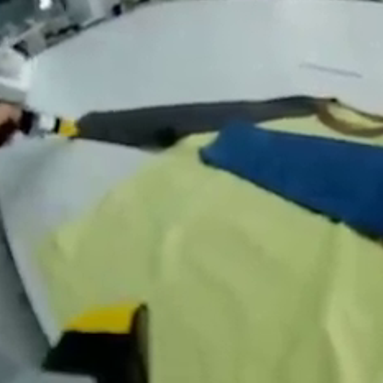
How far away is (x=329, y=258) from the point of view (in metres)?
0.264

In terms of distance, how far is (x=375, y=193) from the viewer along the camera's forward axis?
0.963ft

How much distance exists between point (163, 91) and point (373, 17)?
0.629 meters

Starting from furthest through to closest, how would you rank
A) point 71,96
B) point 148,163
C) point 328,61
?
point 71,96 > point 328,61 > point 148,163

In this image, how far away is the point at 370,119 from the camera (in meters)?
0.389

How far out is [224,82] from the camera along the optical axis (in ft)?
1.987

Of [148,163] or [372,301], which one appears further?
[148,163]

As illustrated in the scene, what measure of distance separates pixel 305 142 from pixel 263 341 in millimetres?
248

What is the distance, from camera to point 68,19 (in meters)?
4.843

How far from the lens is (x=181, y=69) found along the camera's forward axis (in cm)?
72.4

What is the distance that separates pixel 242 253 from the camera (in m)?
0.301

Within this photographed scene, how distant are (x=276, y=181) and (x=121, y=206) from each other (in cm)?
18.6

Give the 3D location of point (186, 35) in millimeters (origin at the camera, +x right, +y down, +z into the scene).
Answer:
(-43, -459, 981)

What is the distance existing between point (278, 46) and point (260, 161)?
1.420 feet

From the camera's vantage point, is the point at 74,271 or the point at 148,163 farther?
the point at 148,163

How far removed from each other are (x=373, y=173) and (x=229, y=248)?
16.6cm

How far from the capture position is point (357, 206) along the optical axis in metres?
0.290

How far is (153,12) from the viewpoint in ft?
5.099

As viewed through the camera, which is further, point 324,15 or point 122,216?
point 324,15

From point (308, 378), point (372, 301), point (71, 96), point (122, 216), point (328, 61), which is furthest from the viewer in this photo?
point (71, 96)

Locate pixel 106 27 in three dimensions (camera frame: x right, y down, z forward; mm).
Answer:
(-488, -760, 1559)

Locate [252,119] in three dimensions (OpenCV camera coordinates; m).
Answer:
(0.083, -0.100, 0.468)

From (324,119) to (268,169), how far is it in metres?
0.120
